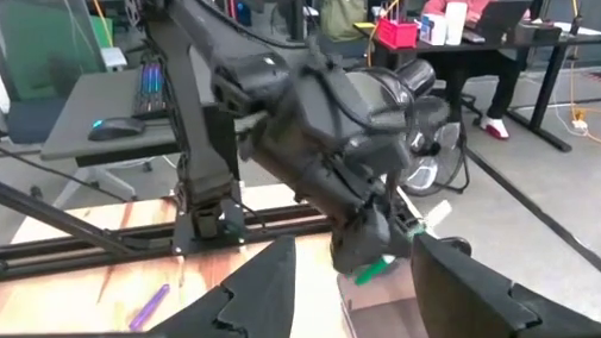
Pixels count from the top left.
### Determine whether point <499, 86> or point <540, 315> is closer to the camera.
point <540, 315>

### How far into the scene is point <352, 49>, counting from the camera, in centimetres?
324.2 cm

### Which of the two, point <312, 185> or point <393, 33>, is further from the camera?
point <393, 33>

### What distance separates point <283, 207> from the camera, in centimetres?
76.8 cm

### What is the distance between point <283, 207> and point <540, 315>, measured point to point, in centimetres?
71.5 cm

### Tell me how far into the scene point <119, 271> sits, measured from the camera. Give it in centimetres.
65.4 cm

